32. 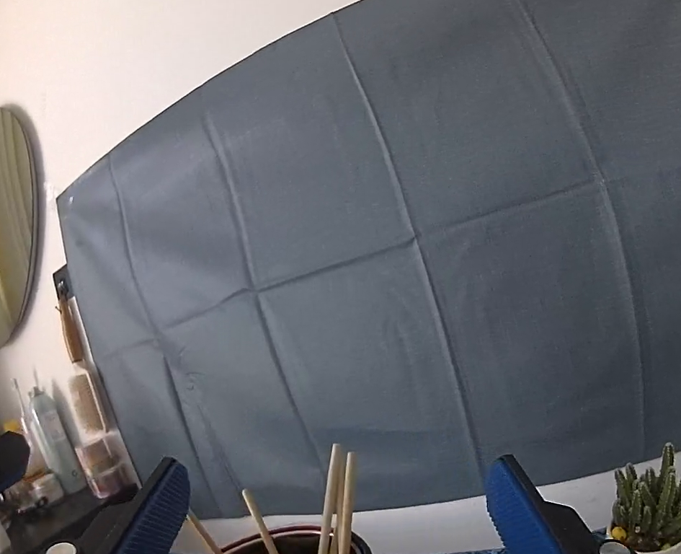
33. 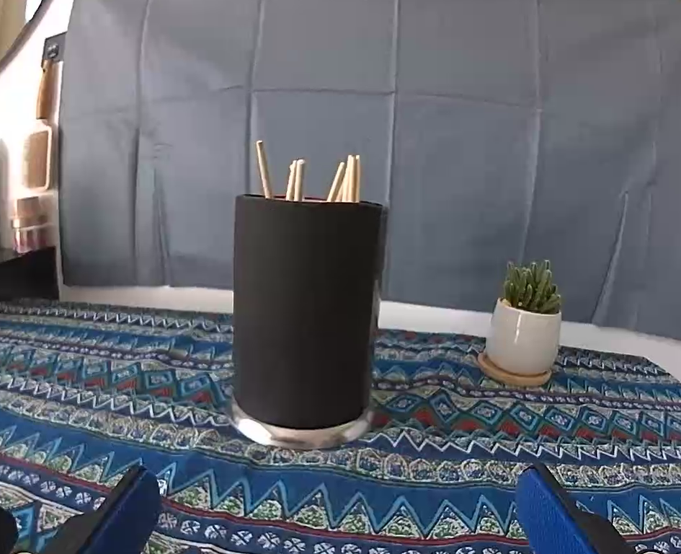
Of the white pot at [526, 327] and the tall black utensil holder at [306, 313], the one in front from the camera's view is the tall black utensil holder.
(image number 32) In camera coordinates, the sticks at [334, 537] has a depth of 20 cm.
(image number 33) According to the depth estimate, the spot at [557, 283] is 61 cm from the camera.
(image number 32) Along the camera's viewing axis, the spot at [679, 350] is 36 cm out.
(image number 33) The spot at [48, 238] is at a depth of 69 cm.
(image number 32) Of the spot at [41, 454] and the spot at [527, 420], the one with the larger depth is the spot at [41, 454].
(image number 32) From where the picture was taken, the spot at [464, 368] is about 45 cm away.
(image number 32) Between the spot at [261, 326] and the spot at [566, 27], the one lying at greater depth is the spot at [261, 326].
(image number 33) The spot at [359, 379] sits 30 cm from the camera.
